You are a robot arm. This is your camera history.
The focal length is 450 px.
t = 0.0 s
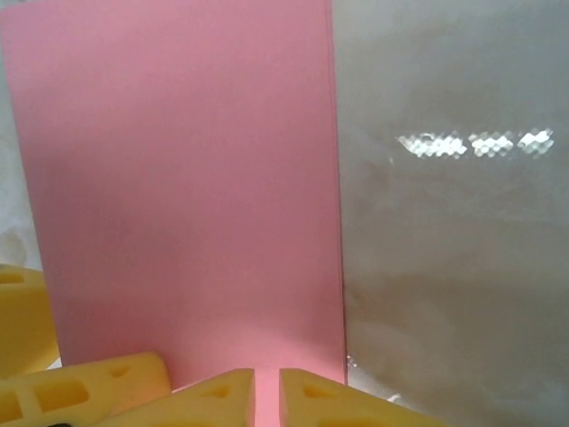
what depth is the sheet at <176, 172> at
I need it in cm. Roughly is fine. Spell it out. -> Eleven centimetres.
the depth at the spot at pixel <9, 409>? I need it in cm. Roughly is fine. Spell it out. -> Eight centimetres.
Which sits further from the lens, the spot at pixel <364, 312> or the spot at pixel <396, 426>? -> The spot at pixel <364, 312>.
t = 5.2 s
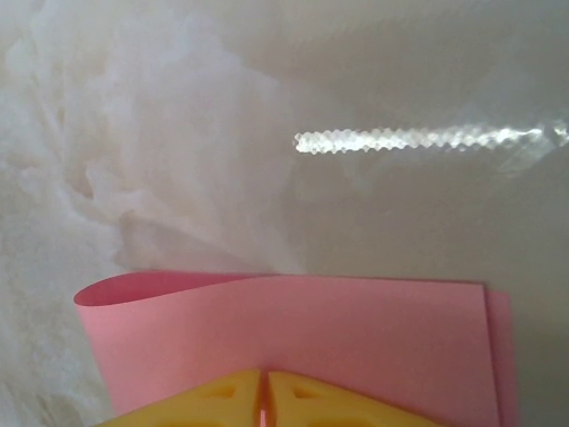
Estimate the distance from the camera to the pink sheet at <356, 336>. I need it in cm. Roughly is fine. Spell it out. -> Eight centimetres.
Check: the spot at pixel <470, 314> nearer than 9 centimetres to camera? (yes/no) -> Yes.
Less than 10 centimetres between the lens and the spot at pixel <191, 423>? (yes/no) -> Yes.
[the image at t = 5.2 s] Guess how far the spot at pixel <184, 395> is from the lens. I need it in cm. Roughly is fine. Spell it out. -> Eight centimetres.
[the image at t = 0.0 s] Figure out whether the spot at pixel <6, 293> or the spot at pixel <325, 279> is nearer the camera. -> The spot at pixel <325, 279>.
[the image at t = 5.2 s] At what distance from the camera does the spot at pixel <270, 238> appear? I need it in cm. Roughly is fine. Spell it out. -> Eight centimetres.
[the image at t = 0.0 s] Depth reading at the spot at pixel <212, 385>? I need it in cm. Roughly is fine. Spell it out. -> Eight centimetres.
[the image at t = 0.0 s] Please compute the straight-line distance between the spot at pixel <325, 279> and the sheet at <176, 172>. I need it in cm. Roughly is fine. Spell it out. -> Four centimetres.
